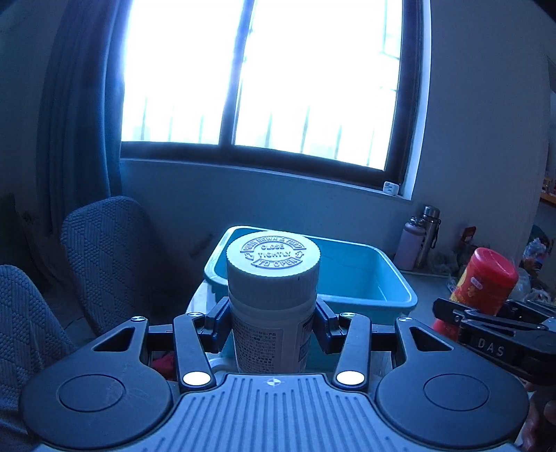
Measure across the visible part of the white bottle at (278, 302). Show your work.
Actual span ≈ 3.8 cm
Edges: (229, 302), (315, 302)
Span in the image = 315 - 229 = 86 px
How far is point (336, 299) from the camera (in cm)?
35.1
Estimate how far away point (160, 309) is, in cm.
87.2
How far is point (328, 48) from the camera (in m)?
0.823
